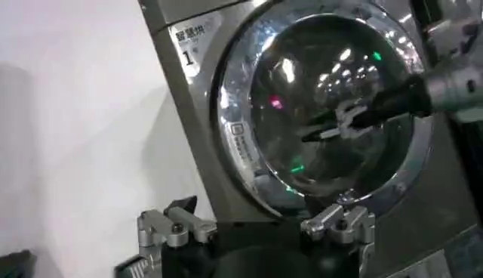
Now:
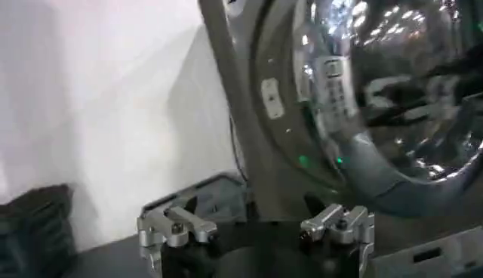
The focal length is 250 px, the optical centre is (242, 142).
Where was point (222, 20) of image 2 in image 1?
[183, 78]
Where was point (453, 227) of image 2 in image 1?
[417, 254]
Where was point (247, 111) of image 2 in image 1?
[210, 157]
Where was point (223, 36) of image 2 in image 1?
[184, 92]
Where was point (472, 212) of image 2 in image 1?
[429, 237]
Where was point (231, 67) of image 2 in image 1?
[193, 118]
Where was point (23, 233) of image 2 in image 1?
out of view
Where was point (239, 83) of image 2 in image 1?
[201, 132]
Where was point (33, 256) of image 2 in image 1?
out of view
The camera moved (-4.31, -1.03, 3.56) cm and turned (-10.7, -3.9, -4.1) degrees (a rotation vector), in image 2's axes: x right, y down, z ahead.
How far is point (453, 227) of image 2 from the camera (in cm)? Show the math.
In image 1: (417, 254)
Lens distortion: small
Corrected for the turn = (417, 254) rotated by (10.7, 3.9, 4.1) degrees = (423, 218)
Shift in x = 423 - 453 = -30 px
Pixels from centre = 423 - 242 = 181 px
Depth = (focal length * move right - pixels from centre * move ahead) / shift = (250 * (-4.31) - 181 * 3.56) / (-30) = (-1077.5 - 644.36) / (-30) = -1721.86 / (-30) = 57.4 cm
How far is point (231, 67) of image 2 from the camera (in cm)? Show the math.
In image 1: (193, 118)
Lens distortion: small
Corrected for the turn = (193, 118) rotated by (10.7, 3.9, 4.1) degrees = (213, 67)
Shift in x = 213 - 231 = -18 px
Pixels from centre = 213 - 242 = -29 px
Depth = (focal length * move right - pixels from centre * move ahead) / shift = (250 * (-4.31) - (-29) * 3.56) / (-18) = (-1077.5 - (-103.24)) / (-18) = -974.26 / (-18) = 54.1 cm
